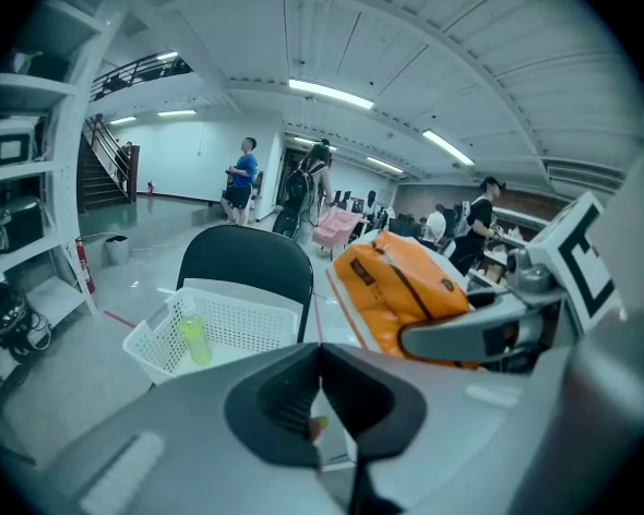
**Question:** Which of pixel (365, 276) and pixel (420, 214) is the camera farther from?
**Answer:** Pixel (420, 214).

**Question:** please estimate depth for pixel (179, 153)
A rough figure will do.
**Answer:** 10 ft.

**Question:** Camera distance of pixel (221, 153)? A rough figure will do.
**Answer:** 11 ft.

**Question:** Which one is more distant from the lens: pixel (370, 237) or pixel (413, 354)?
**Answer:** Pixel (370, 237).

**Question:** Where along the depth axis is pixel (303, 130), counting from the camera? A rough figure will do.
**Answer:** 13 ft.

